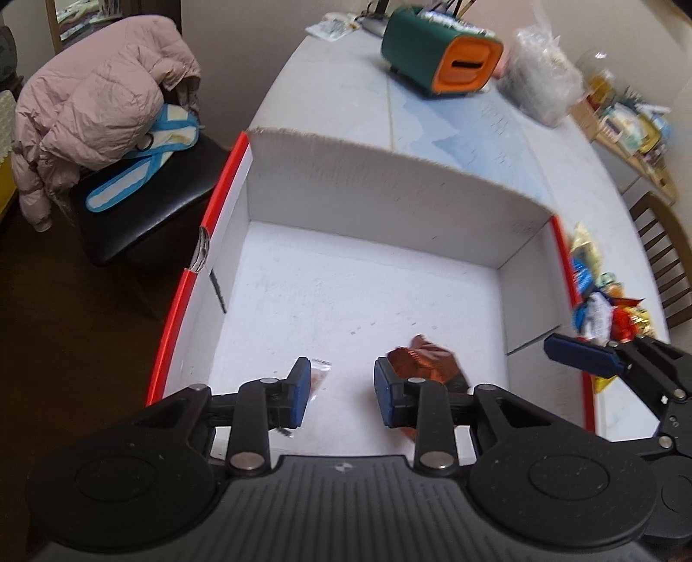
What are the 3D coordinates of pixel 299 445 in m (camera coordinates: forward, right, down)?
(0.223, -0.033, 0.119)

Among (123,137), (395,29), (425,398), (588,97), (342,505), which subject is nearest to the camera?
(342,505)

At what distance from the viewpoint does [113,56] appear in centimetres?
47.6

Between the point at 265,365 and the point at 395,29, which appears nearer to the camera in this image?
the point at 265,365

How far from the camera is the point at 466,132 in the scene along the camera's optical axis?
1.524 ft

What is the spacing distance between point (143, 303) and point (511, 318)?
96.3cm

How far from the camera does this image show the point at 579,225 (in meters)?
0.383

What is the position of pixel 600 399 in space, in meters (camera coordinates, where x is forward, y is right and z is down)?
(0.294, 0.325, 0.140)

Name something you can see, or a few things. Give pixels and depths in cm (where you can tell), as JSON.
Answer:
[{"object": "small candy", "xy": [319, 376]}, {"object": "box", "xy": [389, 190], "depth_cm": 25.9}]

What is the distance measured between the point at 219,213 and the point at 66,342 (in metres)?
1.064

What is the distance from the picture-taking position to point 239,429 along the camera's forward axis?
70 mm

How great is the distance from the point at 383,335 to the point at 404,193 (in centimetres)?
12.3

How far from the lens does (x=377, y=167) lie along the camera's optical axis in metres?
0.240

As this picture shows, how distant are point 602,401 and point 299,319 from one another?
15.11 inches

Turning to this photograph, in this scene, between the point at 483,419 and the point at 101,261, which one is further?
the point at 101,261

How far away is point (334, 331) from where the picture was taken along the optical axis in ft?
0.889

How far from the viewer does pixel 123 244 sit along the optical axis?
58.3 cm

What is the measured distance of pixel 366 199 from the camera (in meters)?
0.271
